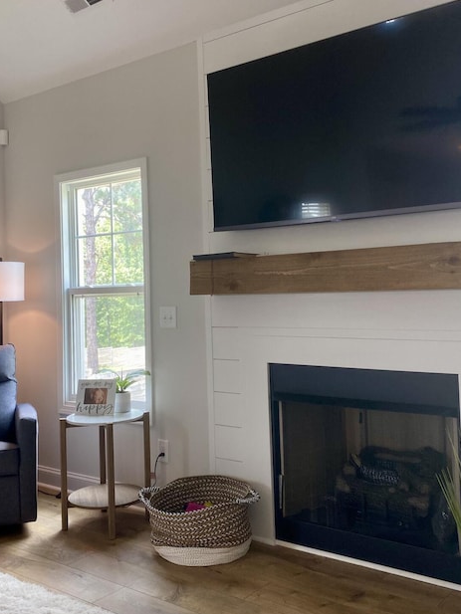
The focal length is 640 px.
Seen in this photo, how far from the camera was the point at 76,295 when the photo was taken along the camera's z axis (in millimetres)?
3903

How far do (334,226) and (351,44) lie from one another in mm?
754

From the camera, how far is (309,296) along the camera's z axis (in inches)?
112

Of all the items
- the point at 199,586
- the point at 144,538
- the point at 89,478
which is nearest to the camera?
the point at 199,586

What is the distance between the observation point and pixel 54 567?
2.81 metres

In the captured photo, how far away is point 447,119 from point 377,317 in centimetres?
83

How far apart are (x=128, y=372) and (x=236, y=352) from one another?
0.75 metres

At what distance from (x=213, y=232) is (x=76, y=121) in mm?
1311

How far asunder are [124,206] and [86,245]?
416mm

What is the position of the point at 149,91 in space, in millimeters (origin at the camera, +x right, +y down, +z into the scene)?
(-443, -1187, 3439)

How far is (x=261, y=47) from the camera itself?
9.77 ft

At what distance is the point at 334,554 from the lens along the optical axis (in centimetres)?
283

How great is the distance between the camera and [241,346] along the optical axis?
3081mm

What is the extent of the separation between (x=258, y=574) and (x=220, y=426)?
72cm

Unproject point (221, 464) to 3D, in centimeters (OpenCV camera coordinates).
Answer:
(-4, 77, 317)

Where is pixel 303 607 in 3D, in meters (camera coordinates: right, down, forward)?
(0.27, 1.10, 2.40)

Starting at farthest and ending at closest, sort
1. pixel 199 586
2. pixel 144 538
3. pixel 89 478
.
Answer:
1. pixel 89 478
2. pixel 144 538
3. pixel 199 586

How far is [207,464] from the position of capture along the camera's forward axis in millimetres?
3240

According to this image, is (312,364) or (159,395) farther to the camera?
(159,395)

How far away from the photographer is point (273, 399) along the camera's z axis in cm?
300

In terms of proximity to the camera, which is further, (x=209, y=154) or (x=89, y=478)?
(x=89, y=478)

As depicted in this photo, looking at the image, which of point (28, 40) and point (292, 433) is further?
point (28, 40)

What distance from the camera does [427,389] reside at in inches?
100
